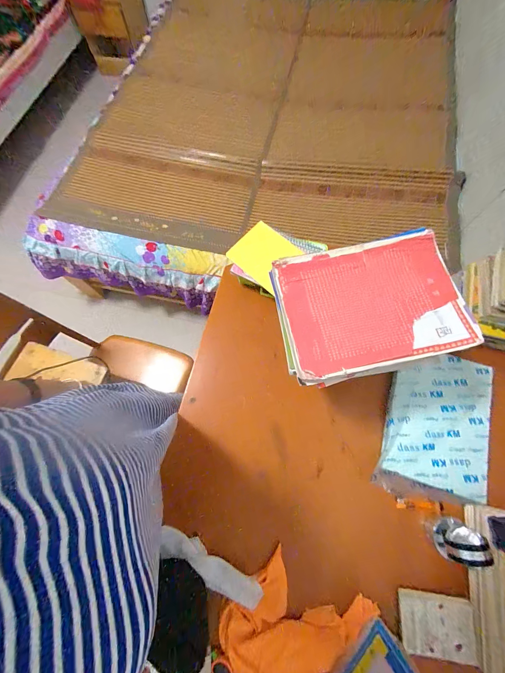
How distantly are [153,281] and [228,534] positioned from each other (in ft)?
3.10

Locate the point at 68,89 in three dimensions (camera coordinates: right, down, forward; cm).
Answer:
(-105.8, -142.6, 151.0)

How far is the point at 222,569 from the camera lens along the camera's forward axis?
0.53 metres

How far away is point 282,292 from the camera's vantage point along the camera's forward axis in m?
0.45

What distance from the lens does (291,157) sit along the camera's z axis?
48.69 inches

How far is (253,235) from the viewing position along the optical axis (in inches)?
26.78

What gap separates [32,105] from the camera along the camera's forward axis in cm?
143.4

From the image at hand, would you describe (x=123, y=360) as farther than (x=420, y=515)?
Yes

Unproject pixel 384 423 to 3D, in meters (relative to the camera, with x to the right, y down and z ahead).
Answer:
(0.289, 0.188, 0.593)

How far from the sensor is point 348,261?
0.46 metres

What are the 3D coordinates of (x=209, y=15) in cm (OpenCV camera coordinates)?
(-13.9, -104.2, 84.5)

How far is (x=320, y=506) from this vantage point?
1.894 ft

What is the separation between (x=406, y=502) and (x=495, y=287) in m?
0.49

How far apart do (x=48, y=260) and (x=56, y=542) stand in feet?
4.18

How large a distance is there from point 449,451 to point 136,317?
145.3 centimetres

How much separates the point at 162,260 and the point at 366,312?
0.88 meters

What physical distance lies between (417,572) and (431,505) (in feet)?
0.41

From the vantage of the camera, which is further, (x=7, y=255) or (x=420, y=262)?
(x=7, y=255)

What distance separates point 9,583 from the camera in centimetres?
15.7

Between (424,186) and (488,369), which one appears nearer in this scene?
(488,369)

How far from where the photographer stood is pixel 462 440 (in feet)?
1.90

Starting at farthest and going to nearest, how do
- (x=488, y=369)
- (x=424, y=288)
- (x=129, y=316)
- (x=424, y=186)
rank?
(x=129, y=316), (x=424, y=186), (x=488, y=369), (x=424, y=288)

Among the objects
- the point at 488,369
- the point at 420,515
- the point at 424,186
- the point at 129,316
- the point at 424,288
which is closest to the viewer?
the point at 424,288
